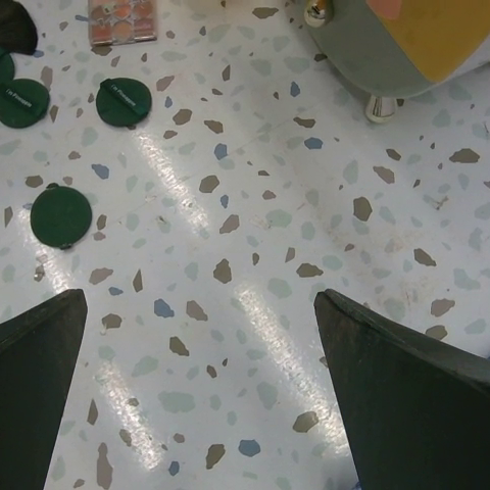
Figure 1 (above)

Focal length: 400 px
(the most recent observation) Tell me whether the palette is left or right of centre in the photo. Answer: left
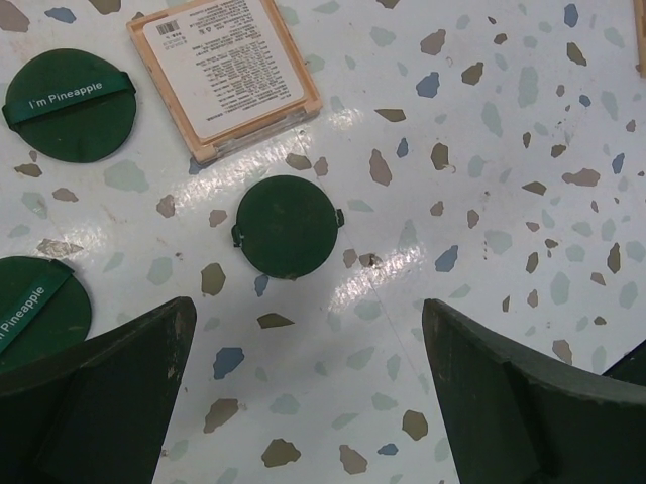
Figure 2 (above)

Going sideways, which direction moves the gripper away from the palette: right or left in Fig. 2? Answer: right
